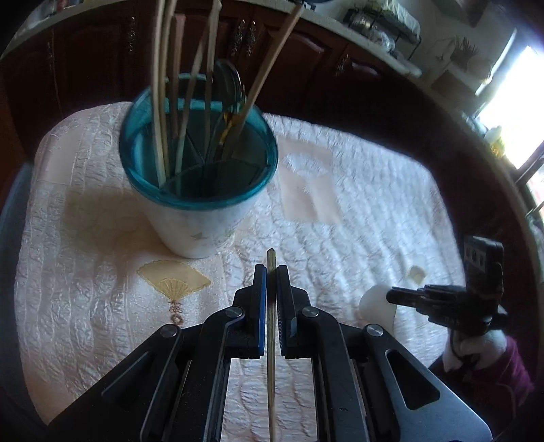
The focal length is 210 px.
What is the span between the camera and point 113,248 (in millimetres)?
175

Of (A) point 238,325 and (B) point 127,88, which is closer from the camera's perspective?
(A) point 238,325

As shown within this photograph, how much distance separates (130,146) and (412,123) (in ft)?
3.531

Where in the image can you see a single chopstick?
(271,340)

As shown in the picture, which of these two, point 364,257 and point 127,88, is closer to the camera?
point 364,257

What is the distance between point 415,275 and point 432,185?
1.003 ft

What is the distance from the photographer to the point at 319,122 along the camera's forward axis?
966 millimetres

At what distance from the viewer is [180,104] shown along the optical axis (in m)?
0.148

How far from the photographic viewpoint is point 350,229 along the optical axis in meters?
0.303

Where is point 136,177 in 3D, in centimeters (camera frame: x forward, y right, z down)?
(10.7, -8.1, -2.8)

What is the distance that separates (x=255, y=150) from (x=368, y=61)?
0.931 meters

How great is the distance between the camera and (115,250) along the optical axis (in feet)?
0.575

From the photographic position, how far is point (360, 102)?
2.836ft

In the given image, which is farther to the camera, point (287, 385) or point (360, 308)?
point (360, 308)

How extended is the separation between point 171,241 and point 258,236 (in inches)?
4.19

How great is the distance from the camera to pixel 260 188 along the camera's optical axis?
5.43 inches

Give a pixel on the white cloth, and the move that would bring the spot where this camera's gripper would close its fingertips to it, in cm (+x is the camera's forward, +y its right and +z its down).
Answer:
[357, 204], offset (20.6, 15.1, -6.7)

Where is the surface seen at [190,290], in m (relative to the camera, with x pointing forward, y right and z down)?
(0.189, -0.078, 0.066)

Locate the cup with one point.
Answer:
(201, 176)

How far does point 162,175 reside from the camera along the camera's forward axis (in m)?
0.164
